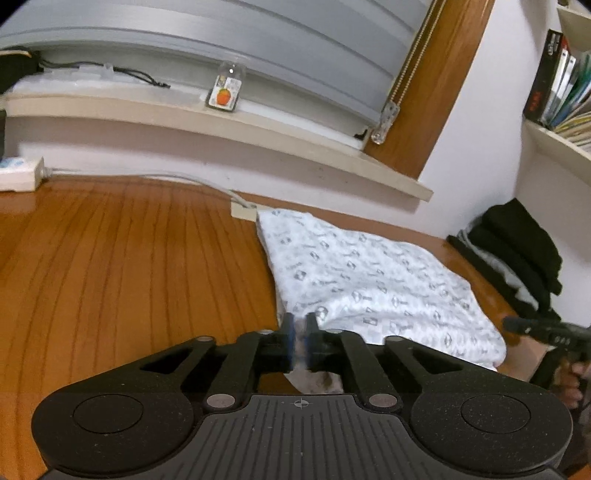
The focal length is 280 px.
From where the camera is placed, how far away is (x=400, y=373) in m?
0.076

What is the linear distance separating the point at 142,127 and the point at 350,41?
1.205ft

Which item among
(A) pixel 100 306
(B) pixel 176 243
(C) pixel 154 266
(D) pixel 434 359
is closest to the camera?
(D) pixel 434 359

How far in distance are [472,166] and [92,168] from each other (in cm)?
79.3

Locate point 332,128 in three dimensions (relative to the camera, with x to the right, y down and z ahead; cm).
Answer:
(6.1, -24.2, 50.8)

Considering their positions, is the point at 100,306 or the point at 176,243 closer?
the point at 100,306

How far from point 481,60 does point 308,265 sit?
608 mm

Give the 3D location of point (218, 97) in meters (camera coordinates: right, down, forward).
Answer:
(-0.115, -0.212, 0.326)

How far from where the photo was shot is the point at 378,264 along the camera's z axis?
29.3cm

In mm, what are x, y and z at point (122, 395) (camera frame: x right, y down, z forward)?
(-47, 38, 54)

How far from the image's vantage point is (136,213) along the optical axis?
262 mm

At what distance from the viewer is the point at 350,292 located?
7.63 inches

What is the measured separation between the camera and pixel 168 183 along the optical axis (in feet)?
1.135

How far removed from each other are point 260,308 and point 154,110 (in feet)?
0.829

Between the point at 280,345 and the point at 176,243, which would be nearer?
the point at 280,345

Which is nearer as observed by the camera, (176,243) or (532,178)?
(176,243)

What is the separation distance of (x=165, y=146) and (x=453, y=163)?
1.940ft

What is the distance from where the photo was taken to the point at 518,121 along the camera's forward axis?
1.833 feet

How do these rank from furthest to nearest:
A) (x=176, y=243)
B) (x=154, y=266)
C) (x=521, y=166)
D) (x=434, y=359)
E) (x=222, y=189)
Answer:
1. (x=521, y=166)
2. (x=222, y=189)
3. (x=176, y=243)
4. (x=154, y=266)
5. (x=434, y=359)

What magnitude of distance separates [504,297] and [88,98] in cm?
85.3

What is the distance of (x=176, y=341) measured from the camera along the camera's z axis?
6.57 inches

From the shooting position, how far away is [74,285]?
0.513 ft

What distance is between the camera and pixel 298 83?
1.299ft
